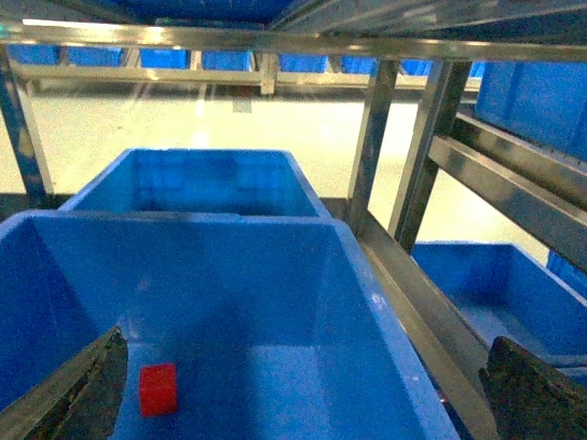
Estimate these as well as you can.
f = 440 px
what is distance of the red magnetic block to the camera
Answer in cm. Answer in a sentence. Along the camera's viewing axis, the red magnetic block is 43.5cm out.
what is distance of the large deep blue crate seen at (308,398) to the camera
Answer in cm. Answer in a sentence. Along the camera's viewing axis, the large deep blue crate seen at (308,398) is 46.9cm out.
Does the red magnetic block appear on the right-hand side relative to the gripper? No.
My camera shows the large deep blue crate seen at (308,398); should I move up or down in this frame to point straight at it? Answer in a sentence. The gripper, to aim squarely at the large deep blue crate seen at (308,398), must move in the image down.
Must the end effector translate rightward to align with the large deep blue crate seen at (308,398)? Yes.
